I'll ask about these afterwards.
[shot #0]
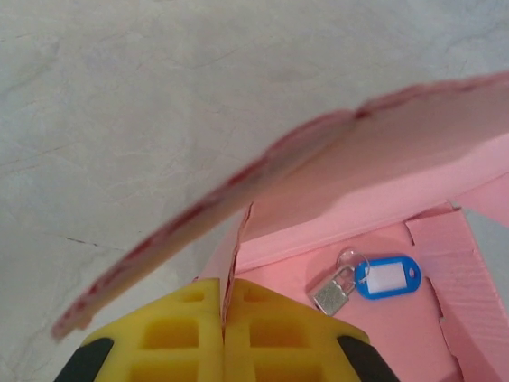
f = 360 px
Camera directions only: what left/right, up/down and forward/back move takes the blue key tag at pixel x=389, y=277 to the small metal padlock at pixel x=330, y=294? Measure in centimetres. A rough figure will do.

Left by 4 cm, down by 1 cm, back by 1 cm.

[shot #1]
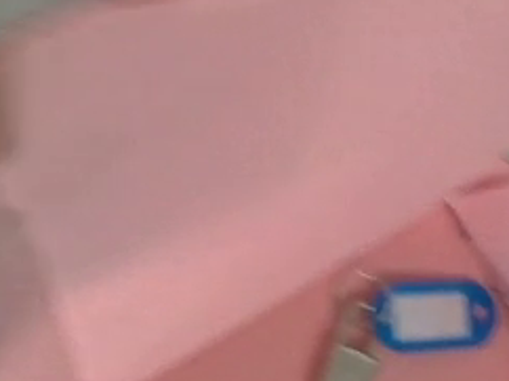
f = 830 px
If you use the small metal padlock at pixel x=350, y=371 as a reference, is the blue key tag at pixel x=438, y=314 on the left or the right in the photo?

Right.

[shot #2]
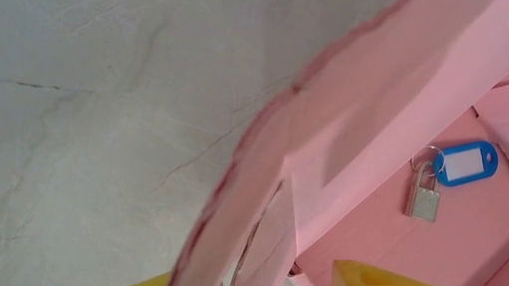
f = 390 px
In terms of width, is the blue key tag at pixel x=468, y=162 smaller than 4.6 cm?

Yes.

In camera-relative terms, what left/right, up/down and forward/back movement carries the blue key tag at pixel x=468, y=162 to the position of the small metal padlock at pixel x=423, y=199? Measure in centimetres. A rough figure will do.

Left by 3 cm, down by 2 cm, back by 1 cm.

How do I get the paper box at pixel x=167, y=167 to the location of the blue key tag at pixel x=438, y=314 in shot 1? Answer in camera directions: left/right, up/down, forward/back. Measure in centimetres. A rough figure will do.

Right by 9 cm, down by 5 cm, forward by 13 cm.

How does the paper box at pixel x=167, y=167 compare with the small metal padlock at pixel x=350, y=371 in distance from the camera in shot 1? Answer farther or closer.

Closer.

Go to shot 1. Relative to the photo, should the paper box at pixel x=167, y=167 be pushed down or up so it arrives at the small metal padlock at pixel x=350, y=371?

Down.

